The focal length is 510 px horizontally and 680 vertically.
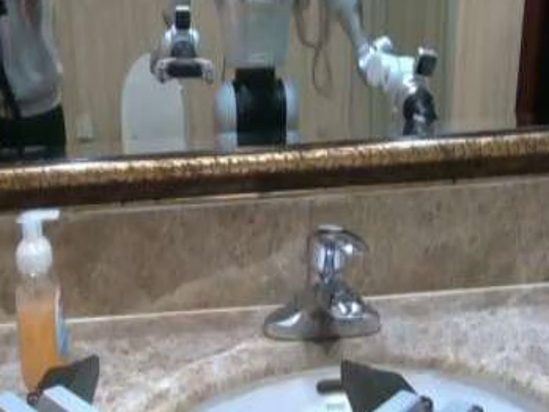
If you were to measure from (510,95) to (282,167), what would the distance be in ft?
5.501

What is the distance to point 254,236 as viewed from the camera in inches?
28.60

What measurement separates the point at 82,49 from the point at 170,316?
6.431 feet

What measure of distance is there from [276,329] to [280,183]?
151 mm

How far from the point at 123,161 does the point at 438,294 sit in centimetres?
47.6

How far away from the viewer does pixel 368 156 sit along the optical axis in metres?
0.725

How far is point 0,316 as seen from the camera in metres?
0.627

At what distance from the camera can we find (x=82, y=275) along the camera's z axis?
0.690m

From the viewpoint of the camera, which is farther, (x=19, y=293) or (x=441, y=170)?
(x=441, y=170)

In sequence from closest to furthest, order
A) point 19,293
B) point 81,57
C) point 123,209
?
1. point 19,293
2. point 123,209
3. point 81,57

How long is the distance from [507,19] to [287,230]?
1714 millimetres

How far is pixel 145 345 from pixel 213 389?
119 millimetres

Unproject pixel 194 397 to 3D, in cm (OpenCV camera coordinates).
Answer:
(-9.3, 16.3, 57.7)

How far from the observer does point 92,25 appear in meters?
2.351

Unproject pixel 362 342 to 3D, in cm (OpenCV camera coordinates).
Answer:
(11.0, 13.2, 68.7)

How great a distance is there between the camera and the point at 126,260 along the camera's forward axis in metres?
0.697

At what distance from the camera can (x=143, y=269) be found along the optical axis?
27.74 inches

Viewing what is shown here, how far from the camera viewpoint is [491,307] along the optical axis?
767 mm

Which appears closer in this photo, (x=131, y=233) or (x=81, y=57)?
(x=131, y=233)

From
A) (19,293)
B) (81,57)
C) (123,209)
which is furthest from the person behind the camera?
(81,57)

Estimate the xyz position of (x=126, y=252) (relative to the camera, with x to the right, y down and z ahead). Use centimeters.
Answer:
(-20.8, 4.9, 69.5)

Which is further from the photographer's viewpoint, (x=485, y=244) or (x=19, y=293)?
(x=485, y=244)

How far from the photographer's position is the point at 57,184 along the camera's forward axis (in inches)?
23.70
